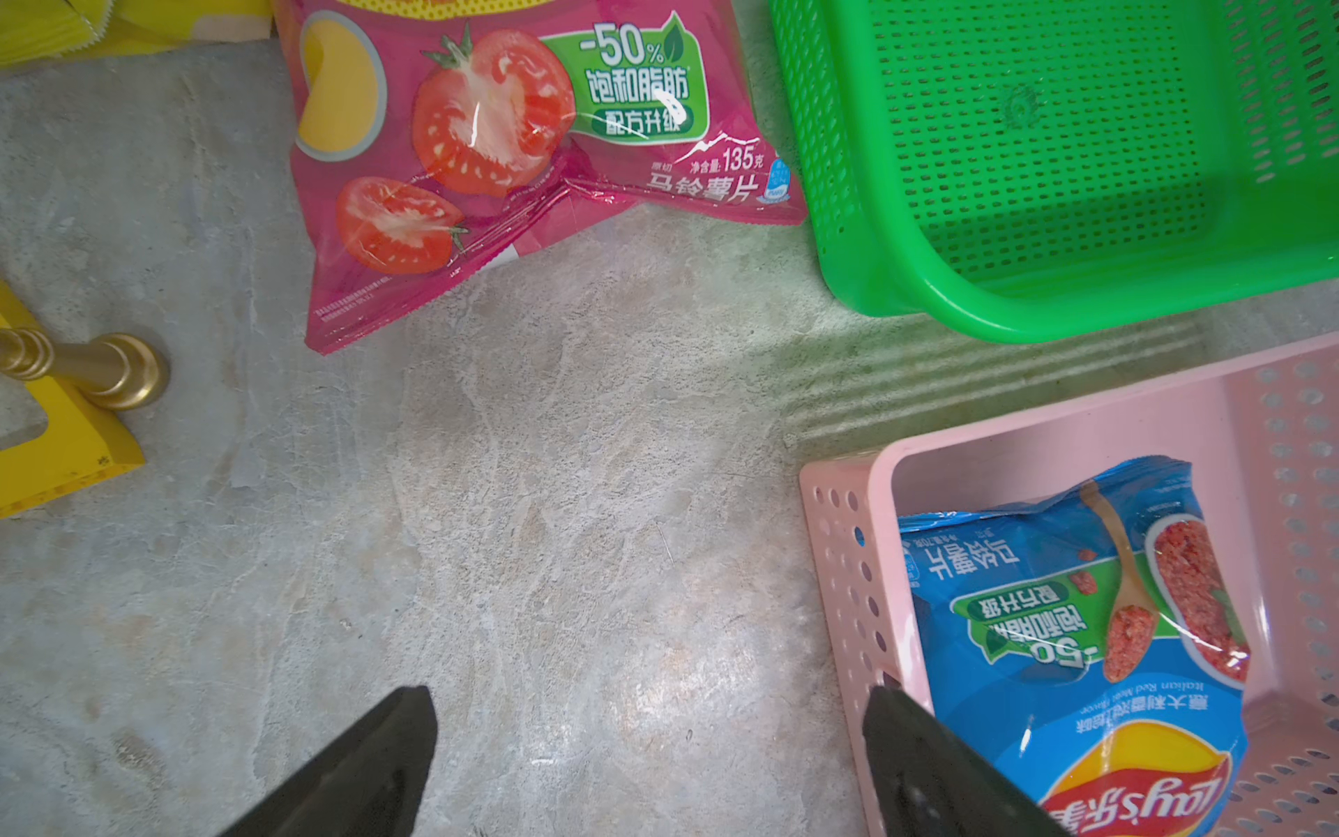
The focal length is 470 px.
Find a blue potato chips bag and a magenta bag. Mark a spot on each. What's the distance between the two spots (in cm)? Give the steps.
Blue potato chips bag: at (1085, 649), depth ≈ 18.8 cm
Magenta bag: at (485, 132), depth ≈ 15.1 cm
Difference across the image ≈ 28.7 cm
Depth difference = 18.8 - 15.1 = 3.7 cm
Distance = √(difference across the image² + depth difference²) = √(28.7² + 3.7²) = 28.9 cm
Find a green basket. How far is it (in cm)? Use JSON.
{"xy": [1071, 167], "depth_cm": 29.8}
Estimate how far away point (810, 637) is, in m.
0.255
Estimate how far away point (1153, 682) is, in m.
0.186
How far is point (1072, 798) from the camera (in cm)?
18.8
